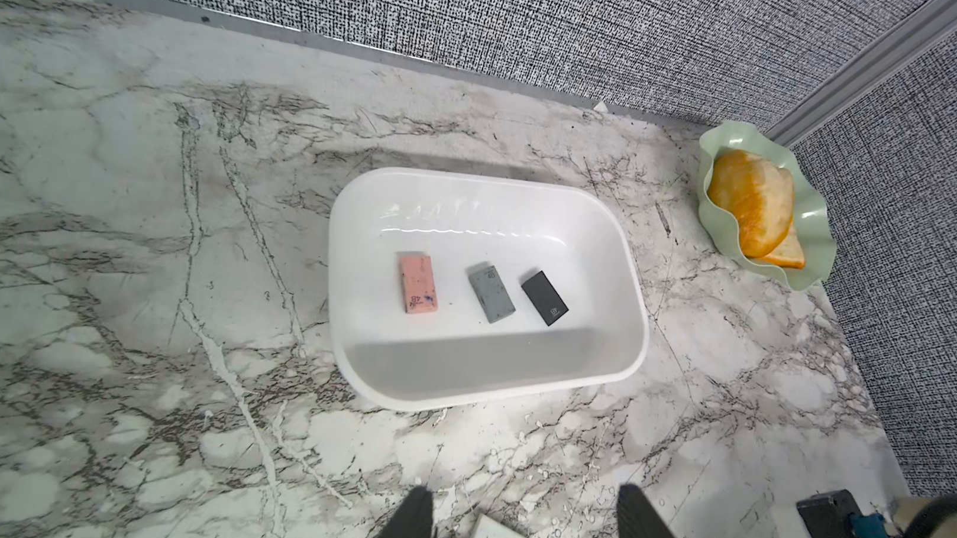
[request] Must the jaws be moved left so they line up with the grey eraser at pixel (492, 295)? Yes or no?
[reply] yes
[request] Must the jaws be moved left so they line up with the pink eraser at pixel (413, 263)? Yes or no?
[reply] yes
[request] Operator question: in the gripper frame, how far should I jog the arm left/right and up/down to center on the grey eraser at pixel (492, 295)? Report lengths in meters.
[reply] 0.022 m to the left and 0.078 m down
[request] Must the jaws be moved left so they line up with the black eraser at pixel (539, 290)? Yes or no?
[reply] no
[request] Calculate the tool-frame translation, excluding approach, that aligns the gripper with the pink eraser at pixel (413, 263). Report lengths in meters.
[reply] 0.084 m to the left and 0.047 m down
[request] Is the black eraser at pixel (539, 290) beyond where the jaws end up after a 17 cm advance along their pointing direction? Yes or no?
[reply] yes
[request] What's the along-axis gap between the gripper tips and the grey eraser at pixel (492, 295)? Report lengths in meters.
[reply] 0.234 m
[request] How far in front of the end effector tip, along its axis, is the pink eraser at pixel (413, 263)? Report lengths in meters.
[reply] 0.228 m
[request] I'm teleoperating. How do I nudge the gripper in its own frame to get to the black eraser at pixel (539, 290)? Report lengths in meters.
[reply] 0.019 m to the right, 0.085 m down and 0.255 m forward
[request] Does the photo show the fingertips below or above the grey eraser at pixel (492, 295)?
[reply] below
